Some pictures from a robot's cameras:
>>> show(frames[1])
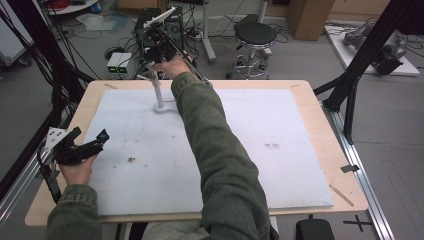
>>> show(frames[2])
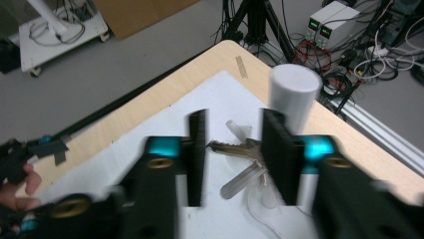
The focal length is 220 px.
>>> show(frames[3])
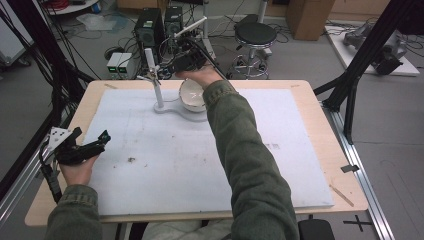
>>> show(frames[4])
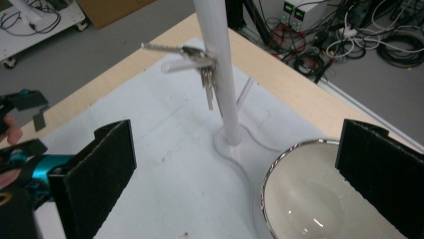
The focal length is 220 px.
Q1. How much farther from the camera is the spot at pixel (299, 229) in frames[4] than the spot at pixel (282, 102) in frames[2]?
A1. 6.7 inches

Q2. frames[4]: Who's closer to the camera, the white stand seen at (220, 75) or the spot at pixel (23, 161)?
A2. The white stand seen at (220, 75)

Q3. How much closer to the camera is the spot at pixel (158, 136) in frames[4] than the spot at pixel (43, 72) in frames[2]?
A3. 49.6 inches

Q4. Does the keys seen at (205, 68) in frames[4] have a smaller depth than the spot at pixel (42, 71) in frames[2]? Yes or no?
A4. Yes

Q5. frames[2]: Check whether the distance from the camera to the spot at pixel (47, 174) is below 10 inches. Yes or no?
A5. No

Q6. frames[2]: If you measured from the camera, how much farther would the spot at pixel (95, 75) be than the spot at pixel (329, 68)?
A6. 12.9 inches

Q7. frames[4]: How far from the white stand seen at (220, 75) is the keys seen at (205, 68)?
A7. 0.6 inches

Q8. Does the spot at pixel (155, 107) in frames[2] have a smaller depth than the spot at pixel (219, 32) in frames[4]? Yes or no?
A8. No

